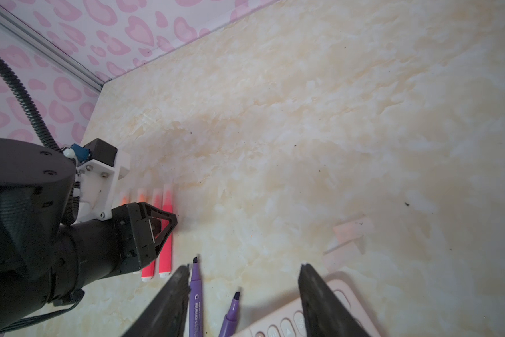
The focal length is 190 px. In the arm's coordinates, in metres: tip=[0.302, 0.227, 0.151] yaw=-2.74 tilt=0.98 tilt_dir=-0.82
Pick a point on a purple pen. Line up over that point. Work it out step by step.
Purple pen: at (230, 320)
Spot straight below the gripper: (300, 267)
Error right in the image ≈ -0.080 m
Error up in the image ≈ -0.050 m
Image right, in the arm's axes = (cos(yaw), sin(yaw)) = (cos(-2.74), sin(-2.74)) = (-0.920, -0.391)
Image up, in the arm's axes = (-sin(yaw), cos(yaw)) = (0.391, -0.920)
Move = error right · image right + error up · image up = -0.080 · (-0.920, -0.391) + (-0.050) · (0.391, -0.920) = (0.054, 0.077) m
Target = tip + move = (0.302, 0.227) + (0.054, 0.077) = (0.356, 0.304) m
Length of the move = √(0.054² + 0.077²) = 0.094 m
Lined up before the move (within 0.02 m)? 0.094 ≥ 0.02, so no
